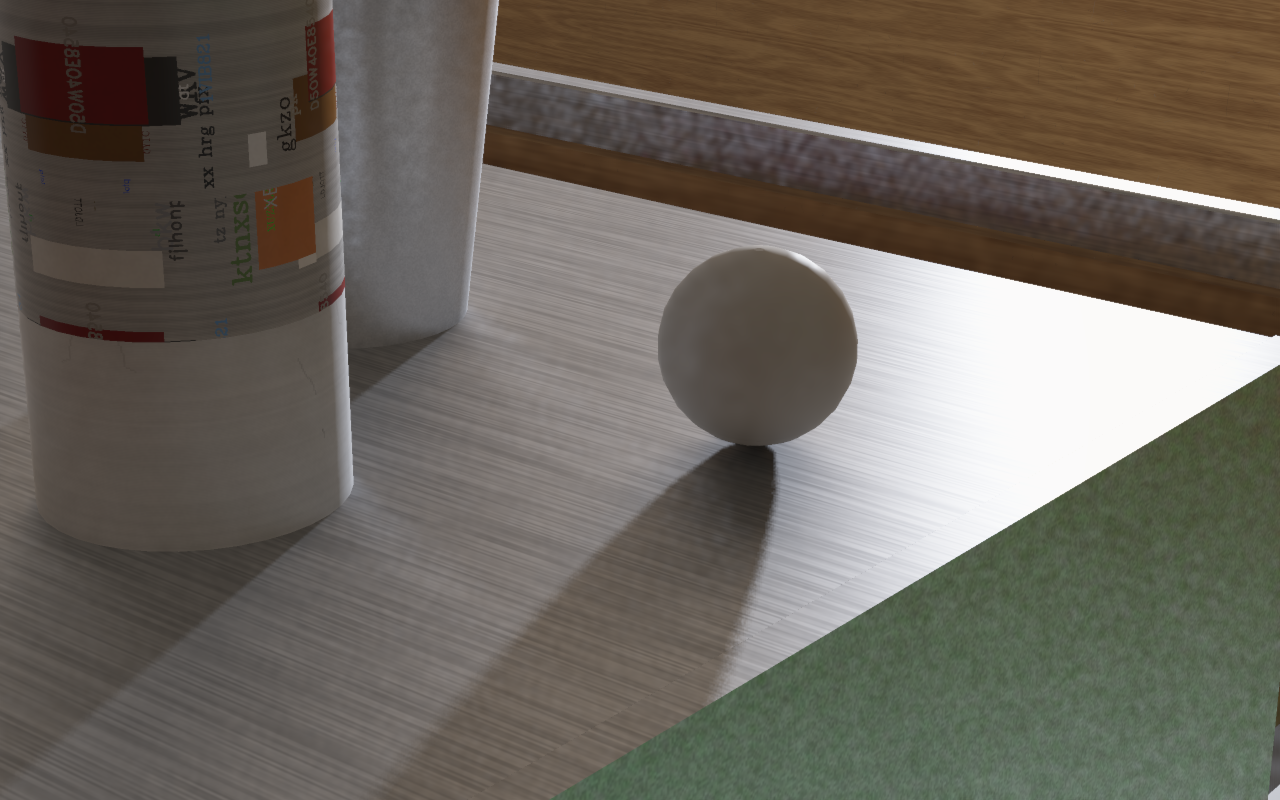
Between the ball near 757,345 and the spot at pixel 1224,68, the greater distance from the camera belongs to the spot at pixel 1224,68.
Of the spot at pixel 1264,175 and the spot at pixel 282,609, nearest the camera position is the spot at pixel 282,609.
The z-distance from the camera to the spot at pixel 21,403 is 51.4 cm.
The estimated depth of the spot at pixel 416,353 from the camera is 54.3 cm.
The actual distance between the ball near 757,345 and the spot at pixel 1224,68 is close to 324.7 cm.
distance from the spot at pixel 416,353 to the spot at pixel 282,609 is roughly 13.2 cm
